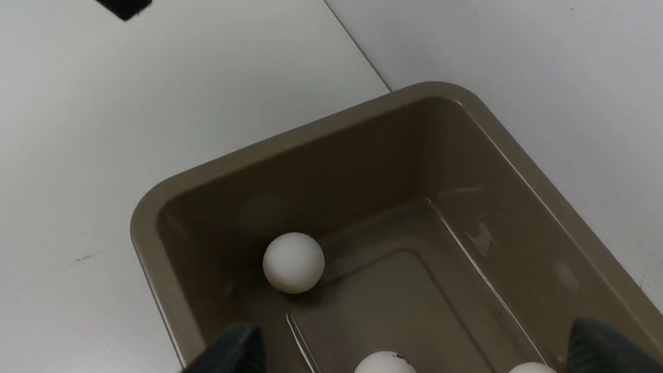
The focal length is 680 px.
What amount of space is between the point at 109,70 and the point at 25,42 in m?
0.081

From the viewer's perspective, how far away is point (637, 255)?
356mm

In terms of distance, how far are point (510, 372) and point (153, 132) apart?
12.85 inches

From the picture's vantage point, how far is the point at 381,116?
0.439m

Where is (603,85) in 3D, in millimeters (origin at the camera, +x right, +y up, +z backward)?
(133, 50, -325)

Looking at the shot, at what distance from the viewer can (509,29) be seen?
383 millimetres

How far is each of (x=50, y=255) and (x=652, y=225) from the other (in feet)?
1.272

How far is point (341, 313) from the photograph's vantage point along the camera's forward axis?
45.5 centimetres

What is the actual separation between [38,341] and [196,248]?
120mm

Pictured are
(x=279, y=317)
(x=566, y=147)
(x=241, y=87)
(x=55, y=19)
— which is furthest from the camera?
(x=55, y=19)

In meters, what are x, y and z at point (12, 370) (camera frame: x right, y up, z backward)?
(-0.196, -0.114, -0.443)

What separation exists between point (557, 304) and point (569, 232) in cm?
5.3

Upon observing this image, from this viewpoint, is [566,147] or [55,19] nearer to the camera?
[566,147]

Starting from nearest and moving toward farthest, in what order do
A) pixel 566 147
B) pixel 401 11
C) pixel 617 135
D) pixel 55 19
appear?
pixel 617 135 → pixel 566 147 → pixel 401 11 → pixel 55 19

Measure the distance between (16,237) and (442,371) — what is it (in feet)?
1.010

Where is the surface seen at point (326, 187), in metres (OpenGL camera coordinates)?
(-0.003, -0.001, -0.459)

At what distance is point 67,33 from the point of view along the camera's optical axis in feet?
2.027

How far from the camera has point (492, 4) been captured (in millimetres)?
388

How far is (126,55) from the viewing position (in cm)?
60.1

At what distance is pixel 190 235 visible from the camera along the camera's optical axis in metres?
0.424

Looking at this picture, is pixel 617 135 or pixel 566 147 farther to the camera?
pixel 566 147

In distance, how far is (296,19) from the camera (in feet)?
2.054

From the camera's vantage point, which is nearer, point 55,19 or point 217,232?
point 217,232
